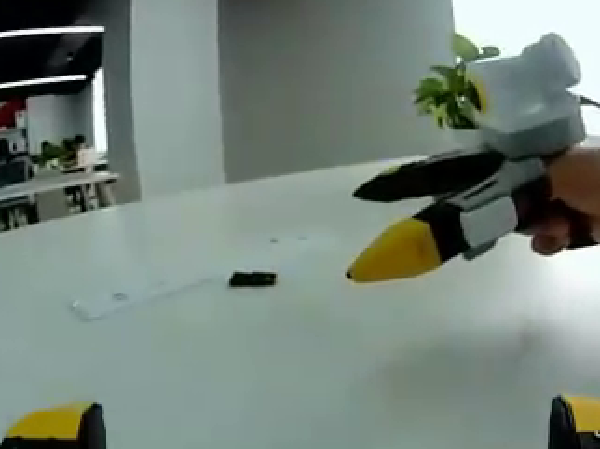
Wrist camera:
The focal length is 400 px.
In this picture, how far from the camera is the white power strip @ (136,299), in m?
0.330

Which is more close to camera, the potted plant @ (450,92) or the white table @ (319,371)?
white table

For this image, determine the depth of the small black buckle @ (250,280). In m, please.
0.352

Looking at this photo, is the spot at pixel (261,17) farther from the camera than the spot at pixel (477,313)? Answer yes or no.
yes

Is the spot at pixel (252,118) nearer the camera than the spot at pixel (49,41) is? Answer yes or no.
yes

Depth of the spot at pixel (109,265) from the viewer, in m?
0.421

In this image, is the spot at pixel (258,431) over 0.3m away from the camera? Answer yes or no.
no

How much is the distance from the white table @ (319,371) to the small black buckle @ (250,280), in m?
0.149

